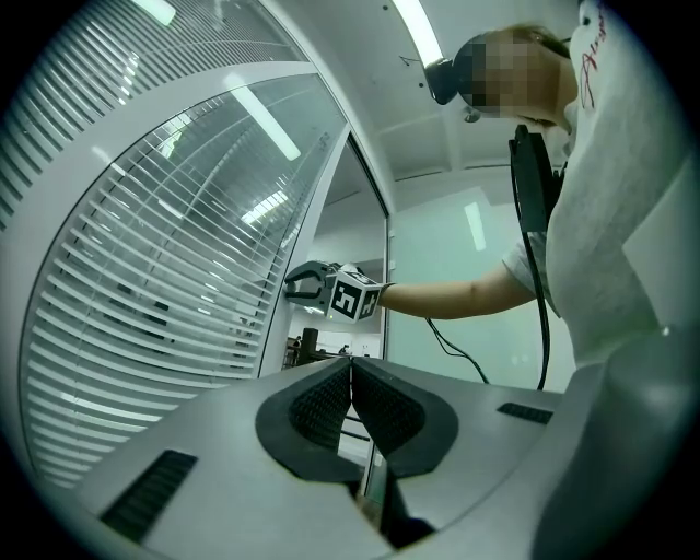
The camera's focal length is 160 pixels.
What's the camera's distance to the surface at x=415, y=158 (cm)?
Approx. 209.3 cm.
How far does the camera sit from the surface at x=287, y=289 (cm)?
Approx. 37.1 cm.
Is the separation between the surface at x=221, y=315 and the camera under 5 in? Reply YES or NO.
NO.
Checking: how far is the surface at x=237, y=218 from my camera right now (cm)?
Approx. 29.4 cm.
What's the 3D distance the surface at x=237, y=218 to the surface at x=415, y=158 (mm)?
Approx. 2781 mm.
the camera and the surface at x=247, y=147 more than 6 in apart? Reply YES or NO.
YES.
